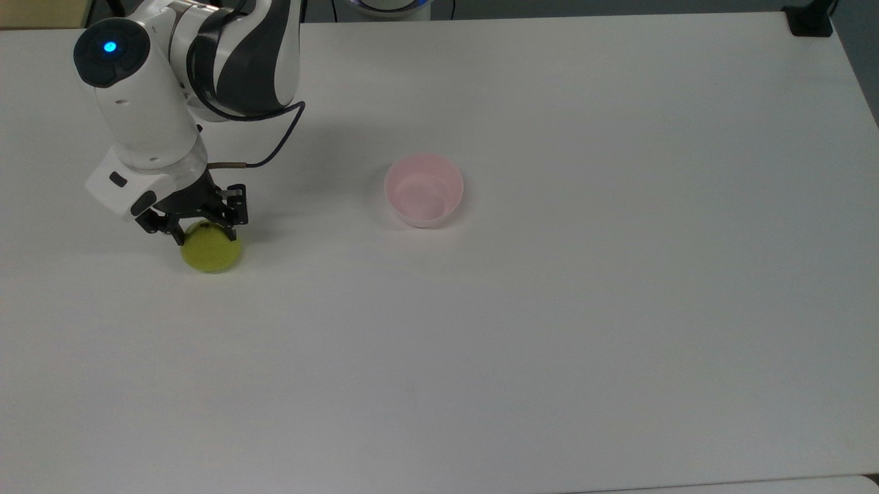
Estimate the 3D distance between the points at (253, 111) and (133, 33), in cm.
12.9
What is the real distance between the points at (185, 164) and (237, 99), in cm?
9.5
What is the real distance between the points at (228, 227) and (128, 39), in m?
0.317
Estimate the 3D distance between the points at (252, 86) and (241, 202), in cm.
20.6
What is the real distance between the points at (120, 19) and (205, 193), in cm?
22.8
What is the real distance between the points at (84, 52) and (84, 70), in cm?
1.6
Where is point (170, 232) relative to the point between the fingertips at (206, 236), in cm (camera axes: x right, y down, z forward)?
-3.0, -0.4, -4.5
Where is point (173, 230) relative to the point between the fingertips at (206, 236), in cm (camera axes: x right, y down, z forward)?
-2.4, -0.7, -5.0
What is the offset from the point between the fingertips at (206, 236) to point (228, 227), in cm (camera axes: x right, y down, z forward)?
4.3, -1.1, -3.6
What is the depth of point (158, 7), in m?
0.610
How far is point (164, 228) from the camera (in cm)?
80.2
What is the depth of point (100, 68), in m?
0.540
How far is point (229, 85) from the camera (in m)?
0.615
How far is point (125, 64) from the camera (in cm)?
54.1
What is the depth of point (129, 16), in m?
0.568
